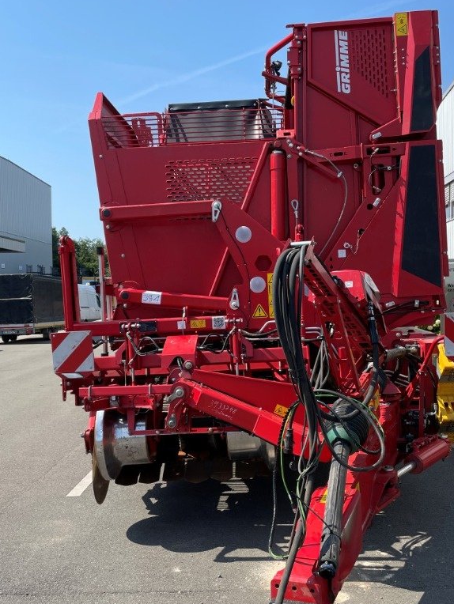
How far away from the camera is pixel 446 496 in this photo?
5.45m

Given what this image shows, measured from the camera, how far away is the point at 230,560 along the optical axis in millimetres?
4301

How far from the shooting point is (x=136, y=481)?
5.07 m

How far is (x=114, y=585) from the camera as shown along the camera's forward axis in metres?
3.99

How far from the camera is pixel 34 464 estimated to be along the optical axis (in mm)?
7173

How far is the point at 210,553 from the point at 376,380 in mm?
1847

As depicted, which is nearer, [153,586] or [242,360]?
[153,586]

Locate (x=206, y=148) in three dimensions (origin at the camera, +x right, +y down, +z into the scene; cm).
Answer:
(-17, -135, 526)

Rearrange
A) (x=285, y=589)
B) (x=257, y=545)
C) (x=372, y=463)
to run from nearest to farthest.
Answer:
(x=285, y=589) < (x=372, y=463) < (x=257, y=545)

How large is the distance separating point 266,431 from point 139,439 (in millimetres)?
1055

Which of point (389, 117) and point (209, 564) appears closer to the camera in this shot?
point (209, 564)

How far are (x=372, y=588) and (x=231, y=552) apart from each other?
43.7 inches

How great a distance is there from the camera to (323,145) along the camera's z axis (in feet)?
16.8

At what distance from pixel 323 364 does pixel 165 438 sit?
1.64 m

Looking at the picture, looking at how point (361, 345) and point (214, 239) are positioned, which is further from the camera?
point (214, 239)

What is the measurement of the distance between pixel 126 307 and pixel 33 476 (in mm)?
2648

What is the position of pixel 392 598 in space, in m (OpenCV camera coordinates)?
(1.05, 1.87, 3.67)

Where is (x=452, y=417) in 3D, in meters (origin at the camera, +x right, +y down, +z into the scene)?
(2.18, 1.12, 5.62)

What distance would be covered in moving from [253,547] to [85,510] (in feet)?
5.97

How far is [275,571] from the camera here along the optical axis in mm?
4088

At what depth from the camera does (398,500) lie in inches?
211

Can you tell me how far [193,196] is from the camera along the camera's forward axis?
206 inches

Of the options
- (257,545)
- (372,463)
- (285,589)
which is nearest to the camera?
(285,589)
